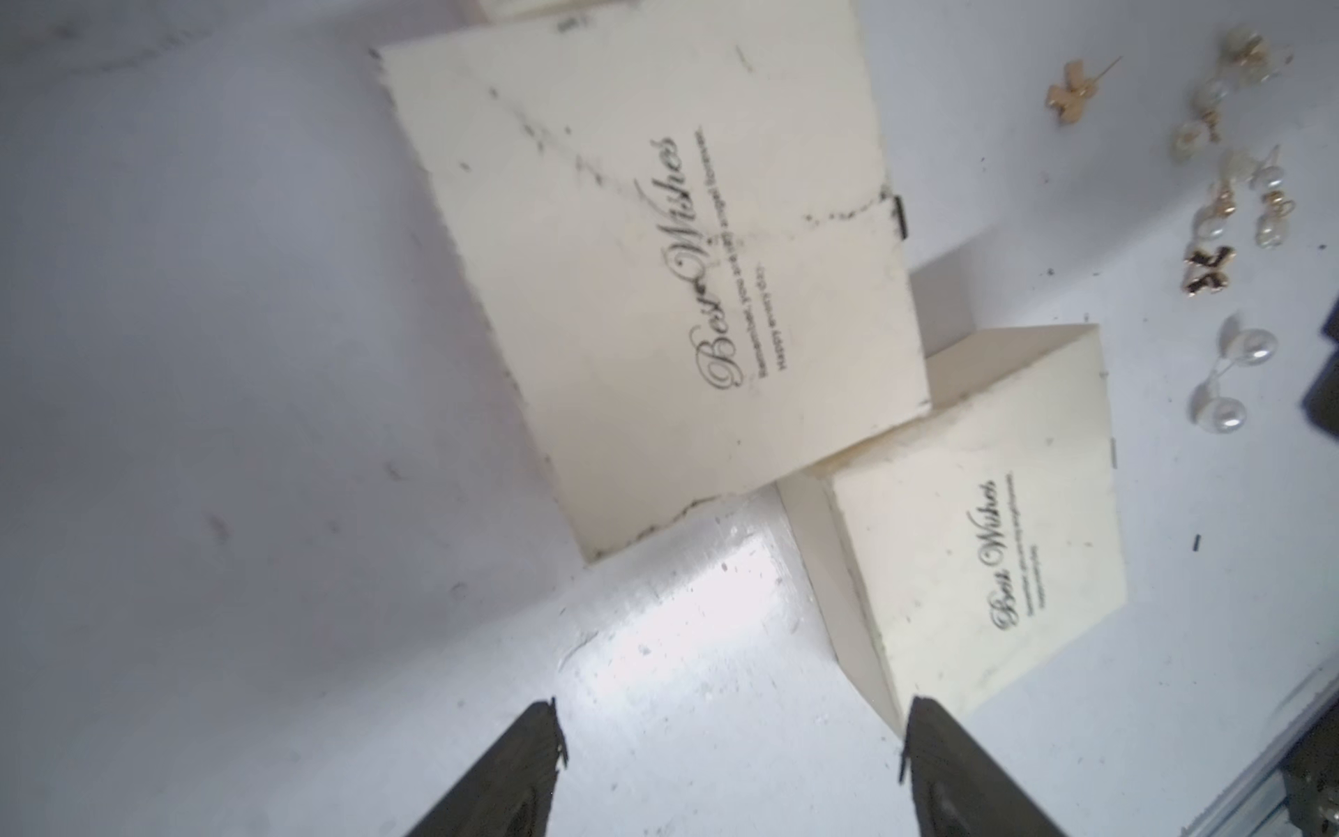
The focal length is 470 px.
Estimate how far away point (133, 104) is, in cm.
8.6
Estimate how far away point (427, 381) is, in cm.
10.7
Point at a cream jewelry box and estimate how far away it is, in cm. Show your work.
Pixel: (648, 146)
Endpoints: (481, 308), (881, 142)
Span in pixels = √((881 − 481)² + (308 − 142)²) = 433 px
True span ≈ 8.5 cm
Distance from the camera = focal length × true span / span in pixels = 470 × 8.5 / 433 = 9.2 cm
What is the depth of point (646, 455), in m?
0.10
